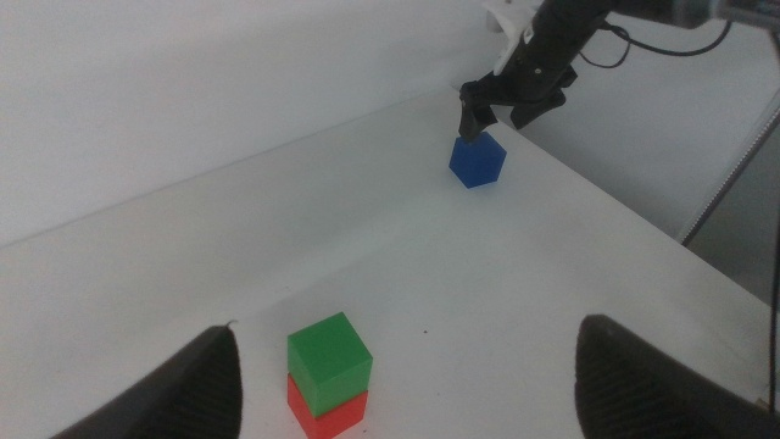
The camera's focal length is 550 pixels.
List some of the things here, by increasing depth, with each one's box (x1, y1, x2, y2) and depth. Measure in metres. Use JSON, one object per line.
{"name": "green cube", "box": [288, 312, 373, 417], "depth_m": 0.420}
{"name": "red cube", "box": [288, 374, 368, 439], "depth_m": 0.462}

